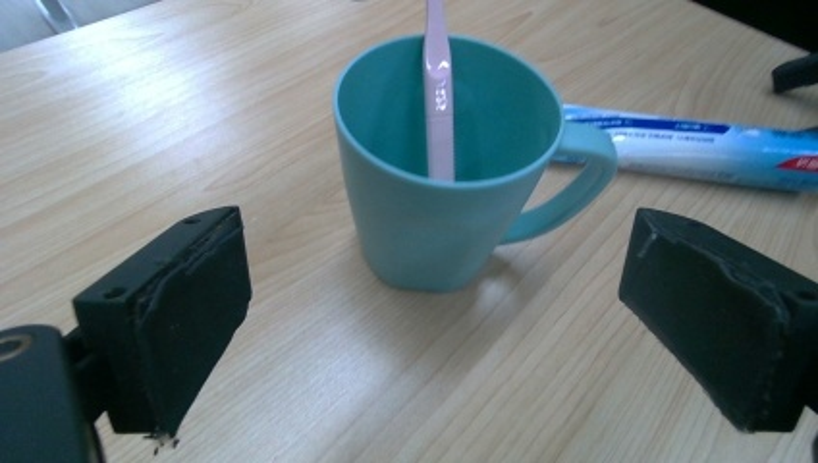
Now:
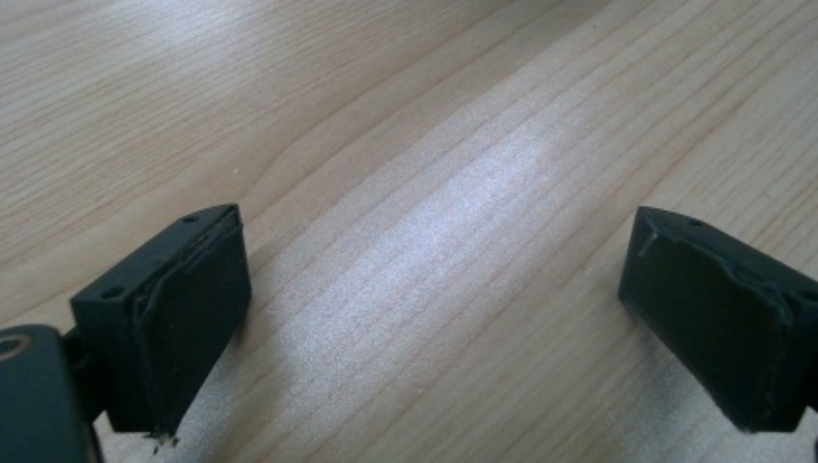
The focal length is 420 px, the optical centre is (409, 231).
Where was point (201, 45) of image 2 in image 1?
[238, 387]
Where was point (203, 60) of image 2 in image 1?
[240, 402]
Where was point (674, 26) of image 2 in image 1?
[553, 340]
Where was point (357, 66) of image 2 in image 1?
[347, 398]
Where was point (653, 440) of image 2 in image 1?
out of view
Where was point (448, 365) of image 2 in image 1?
out of view
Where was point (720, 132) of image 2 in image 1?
[583, 431]
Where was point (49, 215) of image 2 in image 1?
out of view
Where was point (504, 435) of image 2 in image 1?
out of view
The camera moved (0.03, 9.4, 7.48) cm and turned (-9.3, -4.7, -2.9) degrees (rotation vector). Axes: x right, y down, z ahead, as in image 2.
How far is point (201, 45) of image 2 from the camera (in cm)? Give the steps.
Match in image 1: (238, 387)
Lens distortion: small
Corrected for the turn = (238, 387) rotated by (9.3, 4.7, 2.9) degrees = (278, 303)
Disparity in y = 303 - 45 = 258 px
Pixels from centre = 303 - 231 = 72 px
Depth = (focal length * move down - pixels from centre * move ahead) / disparity = (420 * 9.4 - 72 * 7.48) / 258 = (3948 - 538.56) / 258 = 3409.44 / 258 = 13.2 cm
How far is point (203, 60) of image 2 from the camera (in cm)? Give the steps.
Match in image 1: (240, 402)
Lens distortion: small
Corrected for the turn = (240, 402) rotated by (9.3, 4.7, 2.9) degrees = (280, 316)
Disparity in y = 316 - 60 = 256 px
Pixels from centre = 316 - 231 = 85 px
Depth = (focal length * move down - pixels from centre * move ahead) / disparity = (420 * 9.4 - 85 * 7.48) / 256 = (3948 - 635.8) / 256 = 3312.2 / 256 = 12.9 cm
